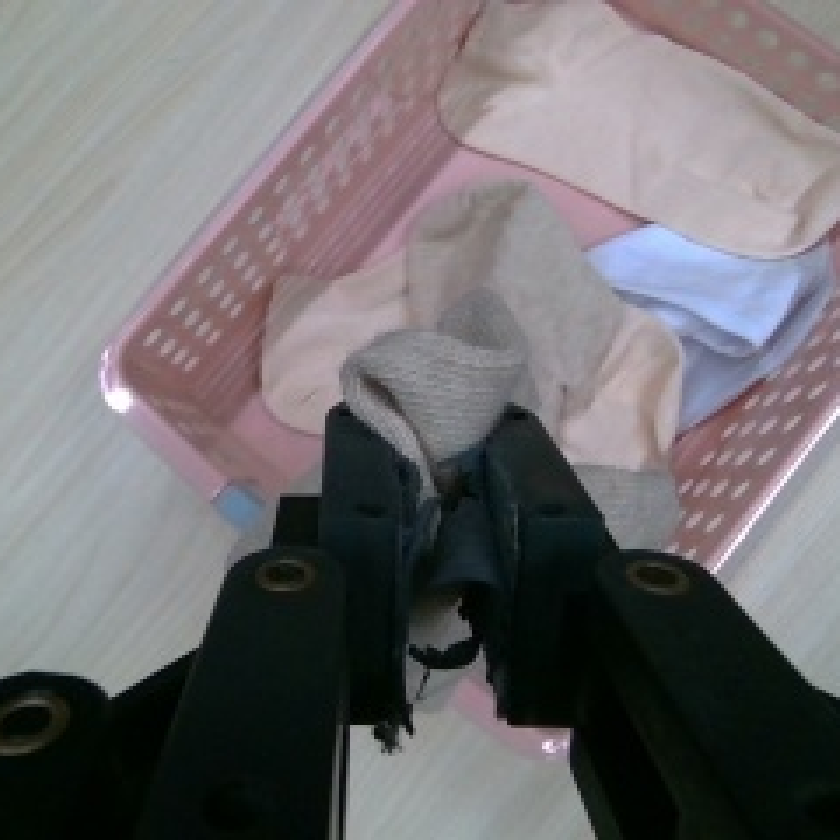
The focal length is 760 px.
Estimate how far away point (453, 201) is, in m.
0.327
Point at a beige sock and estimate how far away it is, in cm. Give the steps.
Location: (575, 96)
Edges: (621, 205), (685, 50)
Span in pixels = √((685 - 621)² + (205 - 50)²) = 168 px
Actual span ≈ 7.8 cm
Depth = focal length × actual span / span in pixels = 760 × 7.8 / 168 = 35.3 cm
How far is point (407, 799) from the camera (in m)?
0.330
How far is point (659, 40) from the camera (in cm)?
34.6
